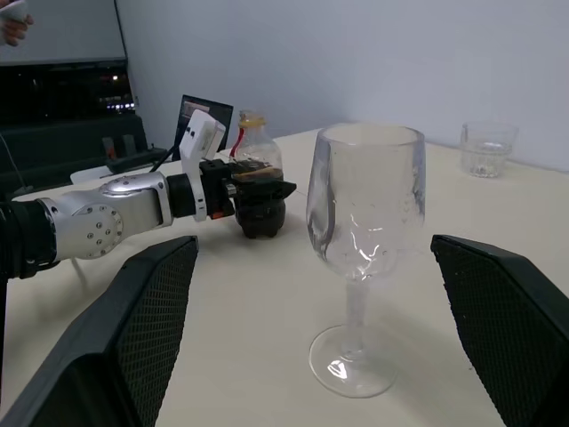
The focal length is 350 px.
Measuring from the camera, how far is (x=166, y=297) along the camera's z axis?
7.8 cm

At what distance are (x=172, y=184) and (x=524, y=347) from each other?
36.6 cm

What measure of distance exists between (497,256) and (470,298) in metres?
0.01

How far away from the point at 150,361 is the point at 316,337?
0.799 feet

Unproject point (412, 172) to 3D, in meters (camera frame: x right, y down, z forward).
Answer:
(0.072, -0.022, 0.188)

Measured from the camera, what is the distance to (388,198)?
0.18 metres

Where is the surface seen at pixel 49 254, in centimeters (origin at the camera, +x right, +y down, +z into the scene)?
(-20.5, 3.7, 31.0)

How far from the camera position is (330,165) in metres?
0.19

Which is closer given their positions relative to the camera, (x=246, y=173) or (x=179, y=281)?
(x=179, y=281)

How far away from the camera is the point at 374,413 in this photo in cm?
23.2

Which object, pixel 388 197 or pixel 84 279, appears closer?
pixel 388 197

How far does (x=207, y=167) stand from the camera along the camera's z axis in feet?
1.29

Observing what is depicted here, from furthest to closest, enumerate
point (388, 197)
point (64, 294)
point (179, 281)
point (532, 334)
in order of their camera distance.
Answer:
1. point (64, 294)
2. point (388, 197)
3. point (179, 281)
4. point (532, 334)

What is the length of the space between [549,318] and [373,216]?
12.9 centimetres

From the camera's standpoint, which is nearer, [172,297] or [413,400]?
[172,297]

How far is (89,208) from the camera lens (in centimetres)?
33.0

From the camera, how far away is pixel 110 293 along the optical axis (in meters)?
0.07

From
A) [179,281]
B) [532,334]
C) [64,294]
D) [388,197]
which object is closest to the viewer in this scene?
[532,334]

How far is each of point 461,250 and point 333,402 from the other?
196mm

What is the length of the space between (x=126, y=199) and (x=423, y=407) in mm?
319

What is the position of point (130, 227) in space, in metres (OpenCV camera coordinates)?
(-0.156, 0.014, 0.367)

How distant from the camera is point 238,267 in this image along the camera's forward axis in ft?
1.27

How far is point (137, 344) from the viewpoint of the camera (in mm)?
63
